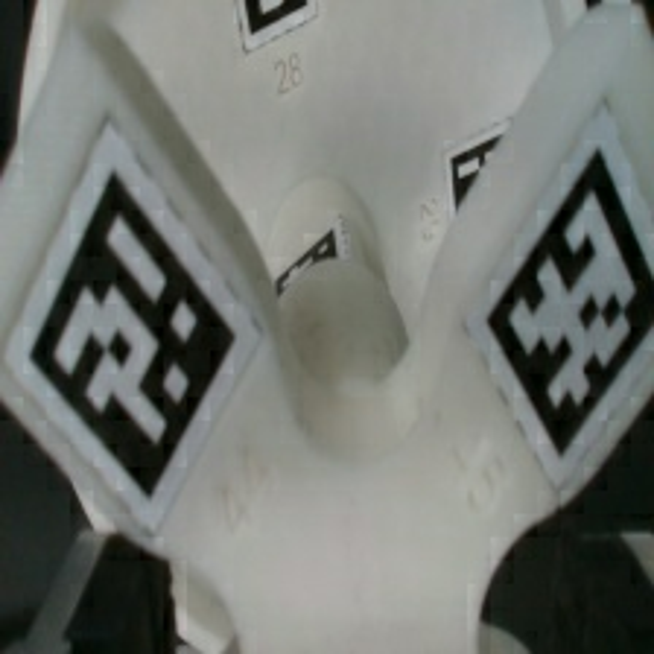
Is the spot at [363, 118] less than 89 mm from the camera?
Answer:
no
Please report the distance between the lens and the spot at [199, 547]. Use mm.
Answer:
The depth of the spot at [199, 547] is 63 mm.
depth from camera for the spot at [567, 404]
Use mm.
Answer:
The estimated depth of the spot at [567, 404] from the camera is 73 mm.
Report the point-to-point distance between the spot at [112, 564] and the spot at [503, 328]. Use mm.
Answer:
The distance separating the spot at [112, 564] and the spot at [503, 328] is roughly 62 mm.
